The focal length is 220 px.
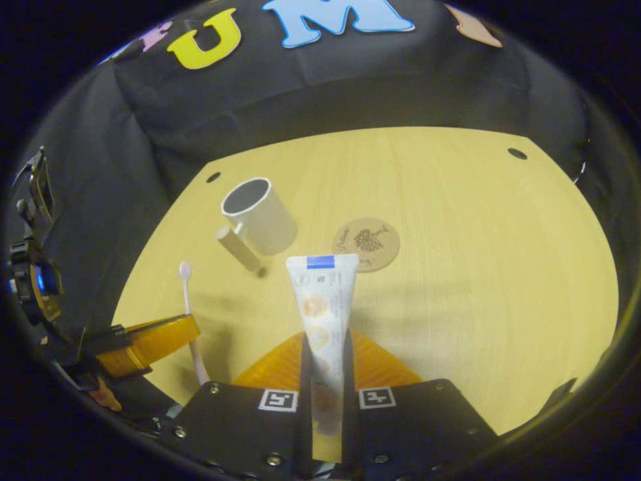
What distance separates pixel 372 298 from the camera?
24.3cm

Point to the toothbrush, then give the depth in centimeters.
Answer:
(185,271), 19.5 centimeters

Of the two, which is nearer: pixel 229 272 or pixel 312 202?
pixel 229 272

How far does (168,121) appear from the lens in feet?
1.969

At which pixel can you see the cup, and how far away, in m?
(260, 214), 0.266 m

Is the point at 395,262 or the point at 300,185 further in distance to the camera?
the point at 300,185

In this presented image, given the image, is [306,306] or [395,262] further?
[395,262]

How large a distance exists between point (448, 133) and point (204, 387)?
26.74 inches

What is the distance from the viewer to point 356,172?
0.419 metres

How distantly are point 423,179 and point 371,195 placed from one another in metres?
0.108

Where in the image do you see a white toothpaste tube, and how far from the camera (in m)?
(323, 294), 0.111 m

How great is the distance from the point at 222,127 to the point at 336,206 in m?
0.607

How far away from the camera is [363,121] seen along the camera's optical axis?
0.521 meters

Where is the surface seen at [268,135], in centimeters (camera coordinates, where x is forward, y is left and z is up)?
(63.0, 17.7, 39.7)

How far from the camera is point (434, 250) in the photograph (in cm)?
25.7

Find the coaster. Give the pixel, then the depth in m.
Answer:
(366,242), 0.297 m

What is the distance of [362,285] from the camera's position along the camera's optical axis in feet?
0.850

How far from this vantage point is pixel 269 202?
0.268 m

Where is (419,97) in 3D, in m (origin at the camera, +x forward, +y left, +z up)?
(0.395, -0.252, 0.422)

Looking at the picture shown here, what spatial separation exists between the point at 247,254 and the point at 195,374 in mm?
230

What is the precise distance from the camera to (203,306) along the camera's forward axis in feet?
0.981
